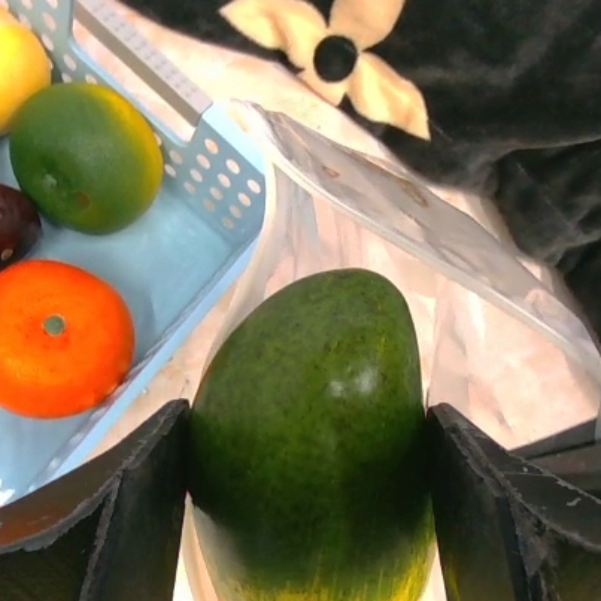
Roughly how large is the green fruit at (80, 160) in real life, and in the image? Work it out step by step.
True size ≈ 6.8 cm
Endpoints: (37, 204), (133, 108)
Size in pixels = √((133 − 37)² + (204 − 108)²) = 136 px
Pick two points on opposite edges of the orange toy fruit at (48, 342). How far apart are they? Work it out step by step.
True size ≈ 7.4 cm
Endpoints: (48, 261), (48, 418)
Size in pixels = 418 − 261 = 157 px
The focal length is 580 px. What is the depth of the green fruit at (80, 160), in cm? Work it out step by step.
Distance from the camera = focal length × true size / size in pixels = 580 × 6.8 / 136 = 29.0 cm
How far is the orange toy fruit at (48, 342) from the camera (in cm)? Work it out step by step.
Distance from the camera = focal length × true size / size in pixels = 580 × 7.4 / 157 = 27.3 cm
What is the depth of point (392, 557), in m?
0.129
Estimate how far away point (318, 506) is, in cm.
11.9
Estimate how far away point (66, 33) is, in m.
0.286
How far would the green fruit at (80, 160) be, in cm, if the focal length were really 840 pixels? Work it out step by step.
Distance from the camera = focal length × true size / size in pixels = 840 × 6.8 / 136 = 42.0 cm
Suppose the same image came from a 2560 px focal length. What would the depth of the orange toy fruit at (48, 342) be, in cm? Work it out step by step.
Distance from the camera = focal length × true size / size in pixels = 2560 × 7.4 / 157 = 120.7 cm
